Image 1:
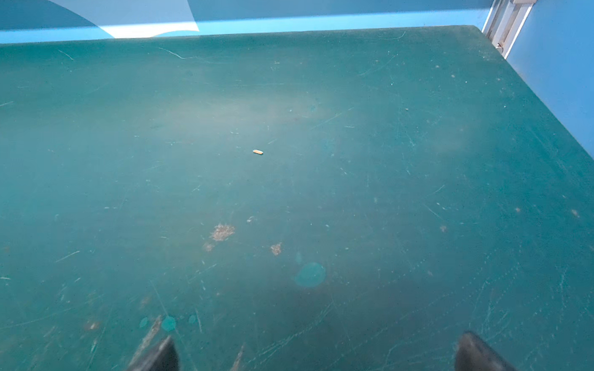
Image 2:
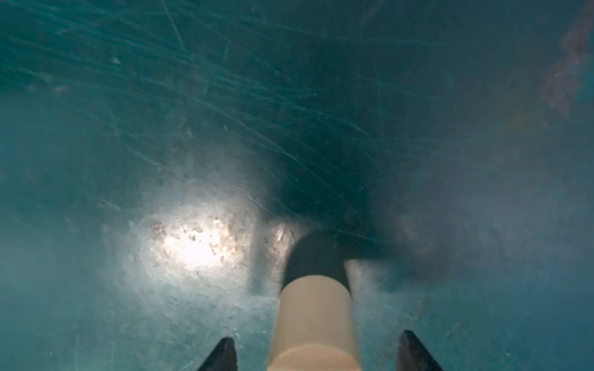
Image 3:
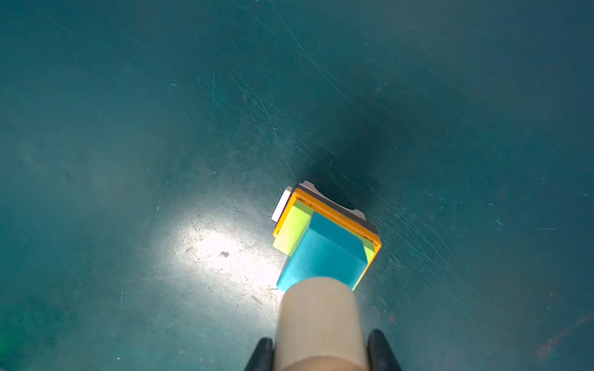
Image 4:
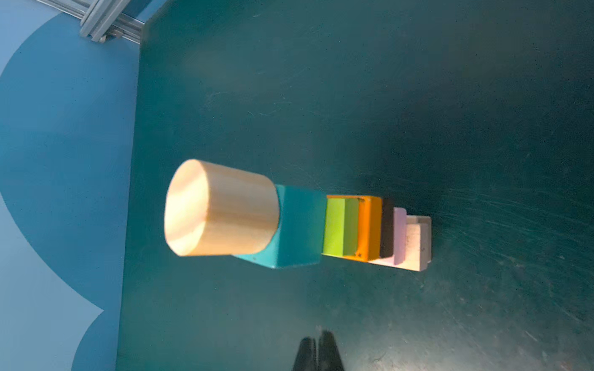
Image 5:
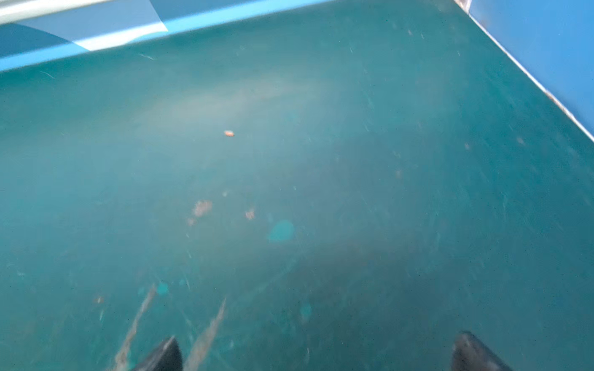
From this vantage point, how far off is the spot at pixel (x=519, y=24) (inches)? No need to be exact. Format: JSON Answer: {"answer_in": 12}
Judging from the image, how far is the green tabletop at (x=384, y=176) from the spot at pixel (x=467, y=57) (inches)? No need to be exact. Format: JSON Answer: {"answer_in": 6}
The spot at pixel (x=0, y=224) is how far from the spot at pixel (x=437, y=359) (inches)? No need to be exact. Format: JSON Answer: {"answer_in": 14}
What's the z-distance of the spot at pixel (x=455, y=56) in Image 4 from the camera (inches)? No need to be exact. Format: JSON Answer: {"answer_in": 8}
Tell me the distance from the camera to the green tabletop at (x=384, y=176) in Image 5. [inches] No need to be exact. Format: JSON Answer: {"answer_in": 8}
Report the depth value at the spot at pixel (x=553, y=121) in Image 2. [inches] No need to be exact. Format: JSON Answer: {"answer_in": 3}
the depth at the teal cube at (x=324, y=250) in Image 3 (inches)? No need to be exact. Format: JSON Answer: {"answer_in": 5}
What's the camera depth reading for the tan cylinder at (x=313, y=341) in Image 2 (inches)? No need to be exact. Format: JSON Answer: {"answer_in": 3}
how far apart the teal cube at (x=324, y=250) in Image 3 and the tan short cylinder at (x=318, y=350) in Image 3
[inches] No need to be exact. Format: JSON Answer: {"answer_in": 2}
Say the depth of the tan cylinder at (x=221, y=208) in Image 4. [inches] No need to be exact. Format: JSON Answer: {"answer_in": 4}
